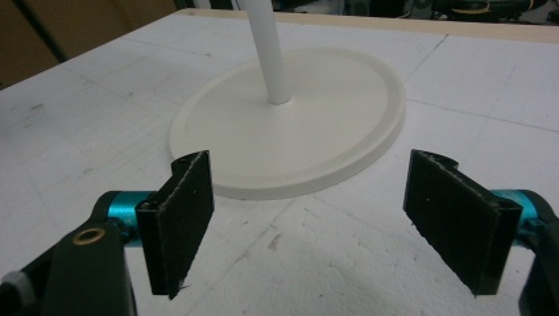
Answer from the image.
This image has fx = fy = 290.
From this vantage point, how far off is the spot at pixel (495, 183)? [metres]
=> 0.163 m.
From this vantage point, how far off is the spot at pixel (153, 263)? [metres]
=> 0.067 m.
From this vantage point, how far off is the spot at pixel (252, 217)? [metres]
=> 0.181 m.
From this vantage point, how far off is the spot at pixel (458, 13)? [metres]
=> 0.875 m.
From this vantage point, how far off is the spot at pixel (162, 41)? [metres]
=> 0.513 m.
